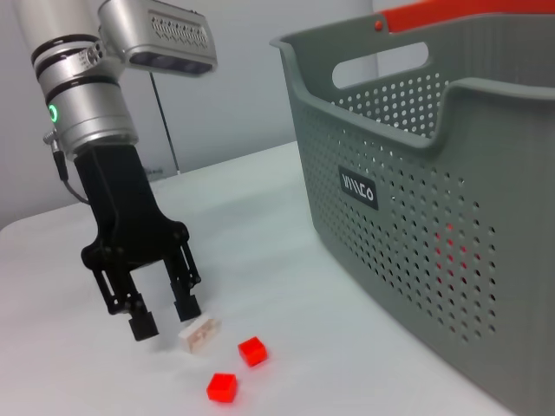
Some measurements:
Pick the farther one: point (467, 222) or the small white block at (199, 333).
The small white block at (199, 333)
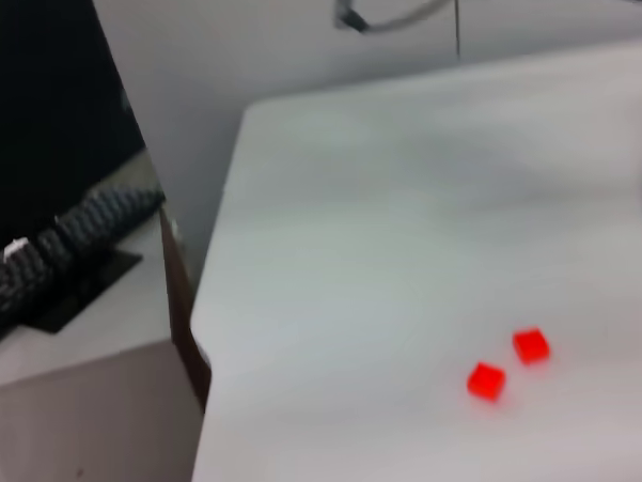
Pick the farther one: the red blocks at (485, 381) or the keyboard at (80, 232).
The keyboard
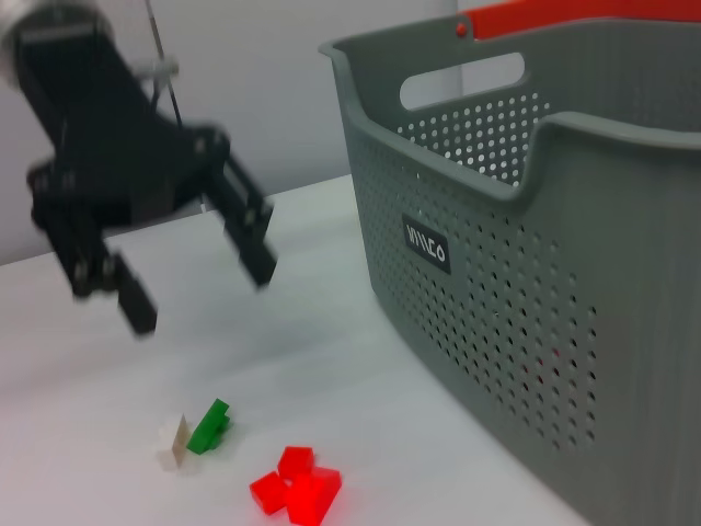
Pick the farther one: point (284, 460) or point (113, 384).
Point (113, 384)
